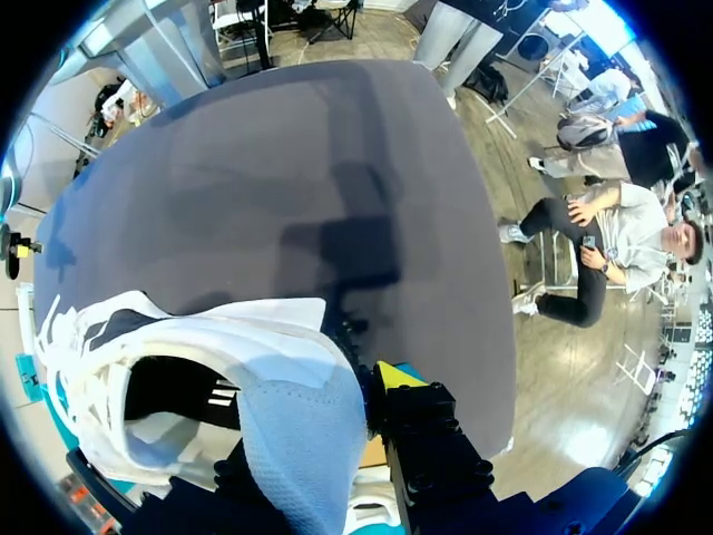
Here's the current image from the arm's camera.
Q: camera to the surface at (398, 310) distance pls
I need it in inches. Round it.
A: The surface at (398, 310) sits about 14 inches away.
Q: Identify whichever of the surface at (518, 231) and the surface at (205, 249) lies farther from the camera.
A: The more distant is the surface at (518, 231).
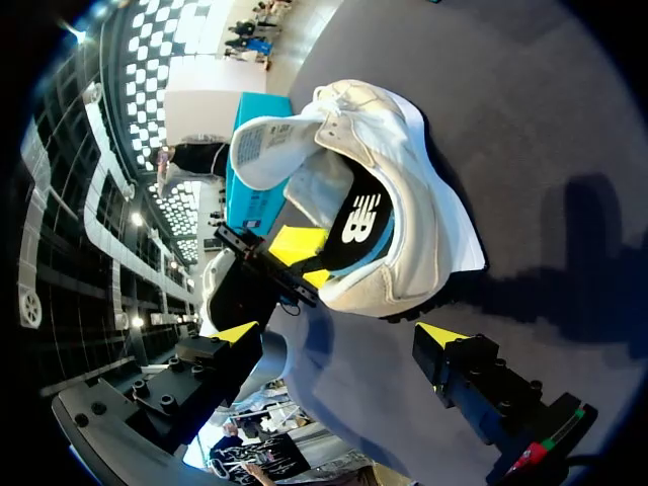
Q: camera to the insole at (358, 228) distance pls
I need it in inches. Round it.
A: The insole at (358, 228) sits about 5 inches away.
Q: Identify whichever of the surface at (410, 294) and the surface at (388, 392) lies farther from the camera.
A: The more distant is the surface at (388, 392).
